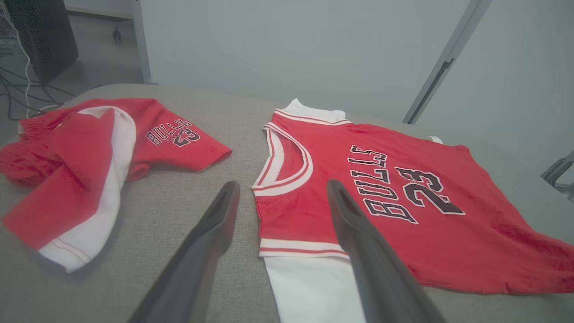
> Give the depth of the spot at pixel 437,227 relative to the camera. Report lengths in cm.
28.7 centimeters
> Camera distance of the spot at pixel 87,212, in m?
0.195 meters
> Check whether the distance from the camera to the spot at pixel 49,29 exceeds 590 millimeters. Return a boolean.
true
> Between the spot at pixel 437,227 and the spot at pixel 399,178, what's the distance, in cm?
8.6 centimeters
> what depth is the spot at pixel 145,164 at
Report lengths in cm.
25.4 centimeters
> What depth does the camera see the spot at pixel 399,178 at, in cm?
34.2 centimeters
